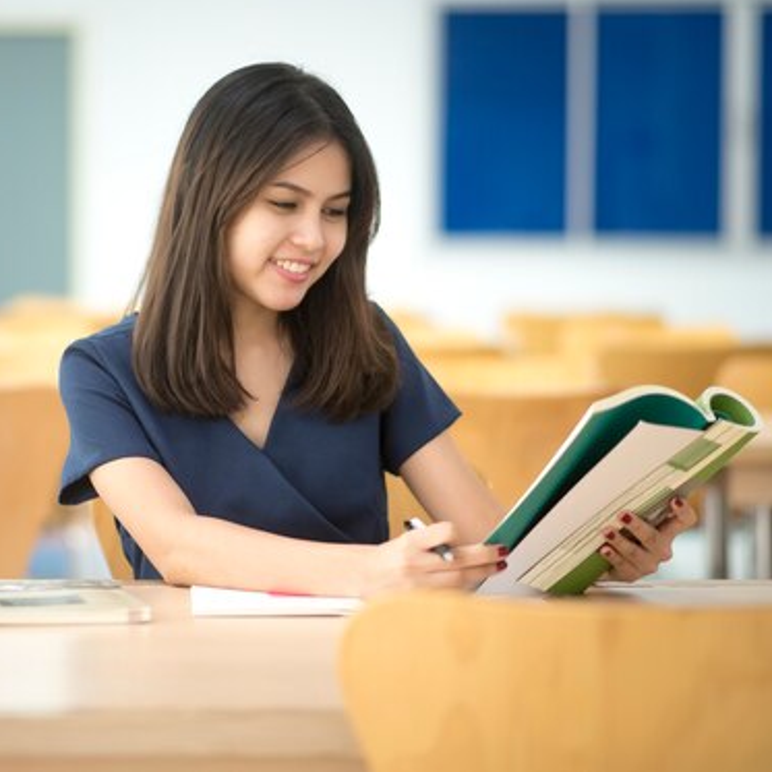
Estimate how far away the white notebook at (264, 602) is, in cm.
194.5
